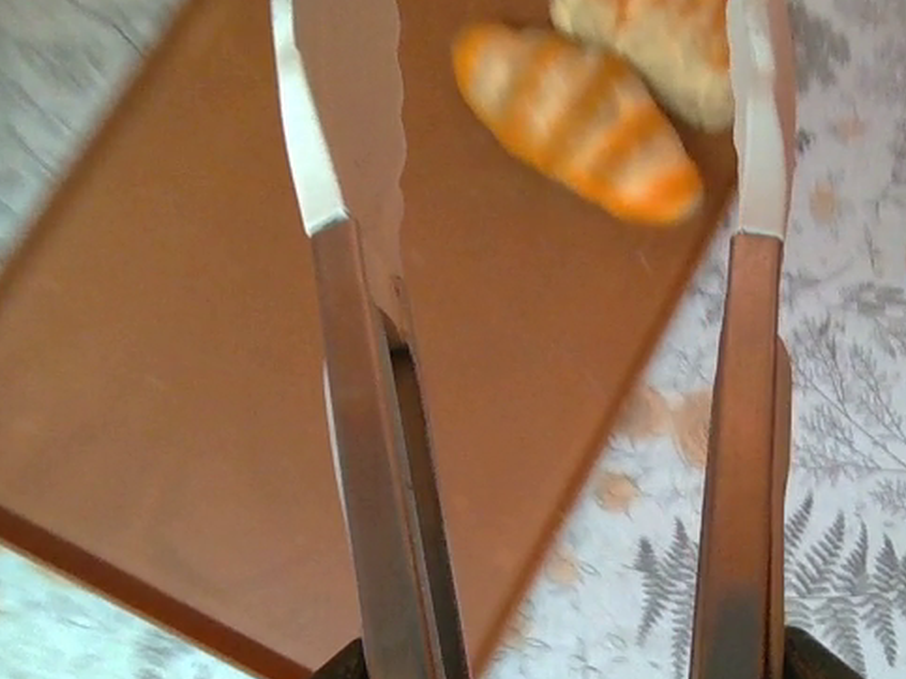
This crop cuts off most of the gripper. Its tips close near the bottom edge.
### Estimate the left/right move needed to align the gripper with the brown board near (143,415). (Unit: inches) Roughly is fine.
left: 7in

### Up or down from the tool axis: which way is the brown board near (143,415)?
down

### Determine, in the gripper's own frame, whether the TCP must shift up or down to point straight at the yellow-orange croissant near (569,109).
up

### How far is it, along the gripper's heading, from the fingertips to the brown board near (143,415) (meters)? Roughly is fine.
0.21m

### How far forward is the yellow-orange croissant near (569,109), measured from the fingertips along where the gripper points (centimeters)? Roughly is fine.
28cm

